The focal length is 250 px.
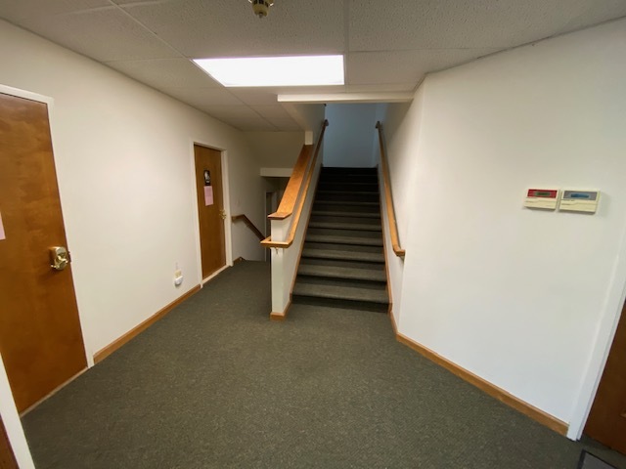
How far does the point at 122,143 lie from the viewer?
2.05m

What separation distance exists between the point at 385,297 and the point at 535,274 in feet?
4.83

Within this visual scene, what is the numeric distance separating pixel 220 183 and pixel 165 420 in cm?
302

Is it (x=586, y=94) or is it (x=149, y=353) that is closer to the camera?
(x=586, y=94)

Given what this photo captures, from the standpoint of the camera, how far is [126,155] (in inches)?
82.6

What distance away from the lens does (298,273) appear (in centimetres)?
312

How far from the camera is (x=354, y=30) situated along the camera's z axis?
4.36 feet

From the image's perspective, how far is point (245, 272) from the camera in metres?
3.89

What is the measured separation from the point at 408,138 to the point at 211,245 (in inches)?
113

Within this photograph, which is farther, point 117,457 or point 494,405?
point 494,405

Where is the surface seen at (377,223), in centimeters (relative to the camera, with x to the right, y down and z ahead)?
(96, -17, 379)

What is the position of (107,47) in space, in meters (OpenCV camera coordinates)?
(-1.28, -1.16, 1.57)

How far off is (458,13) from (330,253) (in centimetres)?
253

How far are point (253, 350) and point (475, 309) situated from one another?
174cm

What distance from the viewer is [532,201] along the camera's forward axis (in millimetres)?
1462

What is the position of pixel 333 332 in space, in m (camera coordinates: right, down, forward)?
(0.19, 0.93, 2.40)

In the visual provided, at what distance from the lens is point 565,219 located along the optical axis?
137 cm

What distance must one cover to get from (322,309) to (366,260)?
2.78 ft

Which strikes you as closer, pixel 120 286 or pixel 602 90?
pixel 602 90

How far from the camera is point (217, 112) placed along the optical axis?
3.12 m

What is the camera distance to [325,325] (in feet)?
8.23

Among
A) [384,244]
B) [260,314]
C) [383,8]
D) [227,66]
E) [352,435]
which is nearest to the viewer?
[383,8]

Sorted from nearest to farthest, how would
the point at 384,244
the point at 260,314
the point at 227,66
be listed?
the point at 227,66, the point at 260,314, the point at 384,244
